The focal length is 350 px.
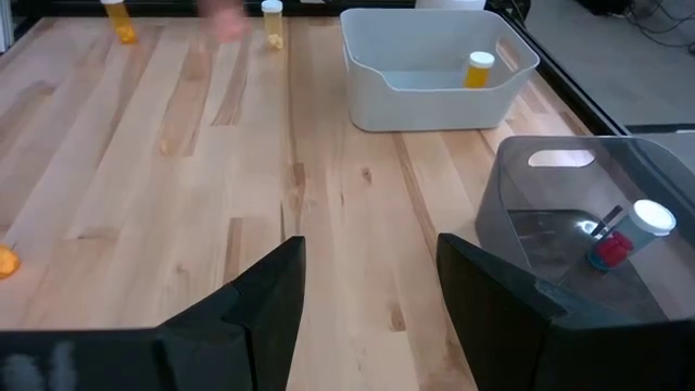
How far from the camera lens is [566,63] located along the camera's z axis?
2.19 metres

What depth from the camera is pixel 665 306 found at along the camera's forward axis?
0.27 m

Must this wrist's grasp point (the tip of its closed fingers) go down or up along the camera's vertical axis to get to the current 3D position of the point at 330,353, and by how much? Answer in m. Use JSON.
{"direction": "down", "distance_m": 0.087}

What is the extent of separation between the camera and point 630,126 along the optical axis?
179.6 centimetres

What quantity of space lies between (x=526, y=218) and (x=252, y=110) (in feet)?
1.00

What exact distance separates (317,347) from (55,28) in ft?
1.95

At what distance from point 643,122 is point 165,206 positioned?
7.608ft

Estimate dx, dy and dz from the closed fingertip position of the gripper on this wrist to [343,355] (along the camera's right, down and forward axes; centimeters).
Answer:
(-1.2, 8.8, 12.4)

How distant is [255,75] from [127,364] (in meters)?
0.46

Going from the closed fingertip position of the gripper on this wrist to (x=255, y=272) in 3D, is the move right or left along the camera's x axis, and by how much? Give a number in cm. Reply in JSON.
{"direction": "left", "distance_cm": 3.1}

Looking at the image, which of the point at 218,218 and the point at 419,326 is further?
the point at 218,218

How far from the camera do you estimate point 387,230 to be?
30.1 centimetres

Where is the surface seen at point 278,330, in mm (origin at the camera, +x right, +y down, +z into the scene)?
(-14, 29, 75)

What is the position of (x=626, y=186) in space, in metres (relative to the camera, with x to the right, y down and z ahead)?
(0.231, -0.006, 0.288)

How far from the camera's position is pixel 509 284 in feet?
0.24

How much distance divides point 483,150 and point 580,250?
0.13 metres

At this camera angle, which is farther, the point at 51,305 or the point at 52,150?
the point at 52,150

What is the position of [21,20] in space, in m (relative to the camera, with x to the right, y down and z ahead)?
(-0.466, -0.249, 0.506)

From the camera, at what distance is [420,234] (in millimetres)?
300

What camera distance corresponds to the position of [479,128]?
0.40 meters

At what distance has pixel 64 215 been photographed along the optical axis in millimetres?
296

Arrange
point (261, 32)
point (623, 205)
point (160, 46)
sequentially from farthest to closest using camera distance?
point (261, 32) → point (160, 46) → point (623, 205)

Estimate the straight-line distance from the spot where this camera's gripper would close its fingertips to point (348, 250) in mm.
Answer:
179

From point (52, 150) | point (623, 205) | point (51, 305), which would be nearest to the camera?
point (51, 305)

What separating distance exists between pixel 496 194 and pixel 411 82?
0.804 ft

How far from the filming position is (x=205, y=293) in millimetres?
257

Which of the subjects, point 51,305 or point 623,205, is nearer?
point 51,305
